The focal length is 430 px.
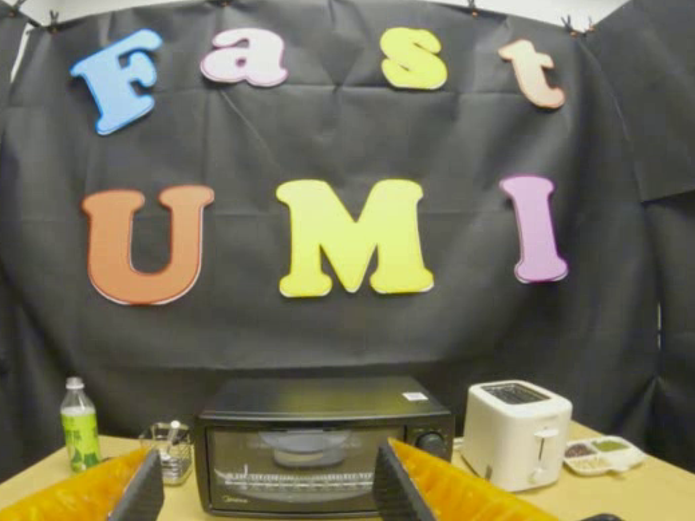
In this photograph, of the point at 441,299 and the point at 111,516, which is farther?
the point at 441,299

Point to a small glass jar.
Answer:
[172,449]

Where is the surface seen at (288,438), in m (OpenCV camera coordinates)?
(-0.065, 0.248, 0.479)

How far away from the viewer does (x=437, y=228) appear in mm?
1019

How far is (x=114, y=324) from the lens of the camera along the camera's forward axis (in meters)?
0.845

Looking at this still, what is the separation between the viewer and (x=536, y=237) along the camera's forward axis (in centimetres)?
101.3

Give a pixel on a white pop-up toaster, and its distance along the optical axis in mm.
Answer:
(516, 433), 555 mm

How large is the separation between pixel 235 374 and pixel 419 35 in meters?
1.168

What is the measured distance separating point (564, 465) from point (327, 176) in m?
0.883

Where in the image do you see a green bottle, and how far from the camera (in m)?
[79, 425], 0.548 m

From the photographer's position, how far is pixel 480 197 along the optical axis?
104.1 cm

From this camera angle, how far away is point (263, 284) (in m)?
0.932

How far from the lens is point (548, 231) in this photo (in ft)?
3.343

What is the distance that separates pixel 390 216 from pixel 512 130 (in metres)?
0.465

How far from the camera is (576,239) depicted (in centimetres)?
103.5

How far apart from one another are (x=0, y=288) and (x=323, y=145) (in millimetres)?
901

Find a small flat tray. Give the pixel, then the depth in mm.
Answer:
[603,453], 602 mm

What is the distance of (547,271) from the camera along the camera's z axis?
0.999 meters

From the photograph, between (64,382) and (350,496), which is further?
(64,382)

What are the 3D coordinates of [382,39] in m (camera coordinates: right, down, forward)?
(0.130, -0.726, 1.083)

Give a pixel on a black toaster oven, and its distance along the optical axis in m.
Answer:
[319, 449], 0.463 m

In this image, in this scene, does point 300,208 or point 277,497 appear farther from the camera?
point 300,208
